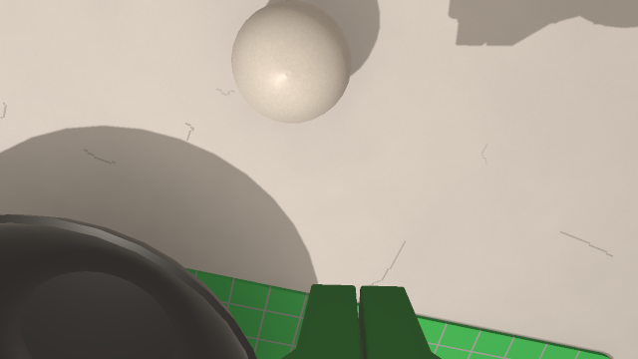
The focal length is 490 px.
The gripper must shift which way to line up with the ball, left or right? To bring the tool in line with the ball, nudge it left.
Sideways move to line up with pixel (27, 185), please. Give it in cm. A rough figure will do. The side offset from the fingertips to pixel (27, 185) works out to 13 centimetres to the left.
Need to know: does aligning with pixel (531, 7) require a leftward move of the jaws? True or false? False.
How much reach is still needed along the approach axis to get level with the ball (cm)? A rough figure will do. Ignoring sideways offset, the ball is ahead of the fingertips along the gripper's axis by 7 centimetres.
To get the tool pointing straight at pixel (11, 128), which way do I go and by how much (cm)? A rough figure will do. To face pixel (11, 128) head-on, the hand should translate 13 centimetres to the left and 0 centimetres up.
